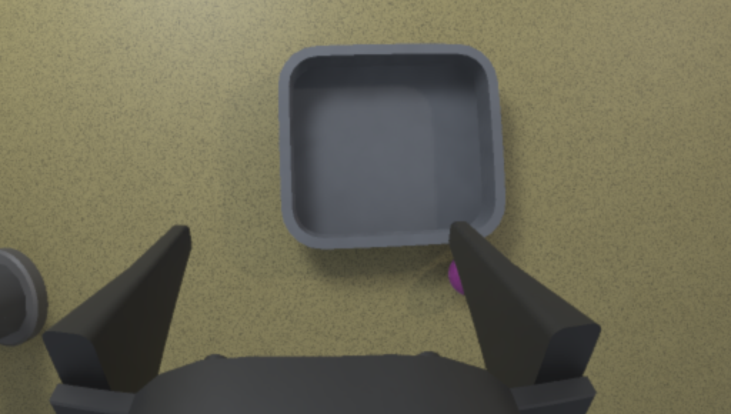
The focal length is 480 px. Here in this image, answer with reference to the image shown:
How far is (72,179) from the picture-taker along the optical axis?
1.152ft

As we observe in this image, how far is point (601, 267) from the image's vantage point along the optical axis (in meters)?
0.386

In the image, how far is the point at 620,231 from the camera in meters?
0.386

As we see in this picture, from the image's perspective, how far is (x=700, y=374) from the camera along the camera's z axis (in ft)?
1.309

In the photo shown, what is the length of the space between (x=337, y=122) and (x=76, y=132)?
225 millimetres

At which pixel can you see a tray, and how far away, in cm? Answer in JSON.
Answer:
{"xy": [389, 144], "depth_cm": 36.6}

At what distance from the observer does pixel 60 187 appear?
0.351 m

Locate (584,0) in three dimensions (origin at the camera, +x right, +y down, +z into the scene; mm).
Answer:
(205, -185, 379)

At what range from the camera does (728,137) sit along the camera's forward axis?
0.395m

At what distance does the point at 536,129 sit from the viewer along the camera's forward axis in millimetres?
378

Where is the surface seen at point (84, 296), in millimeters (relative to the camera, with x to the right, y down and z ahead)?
(-238, 80, 354)

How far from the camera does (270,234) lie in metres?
0.365
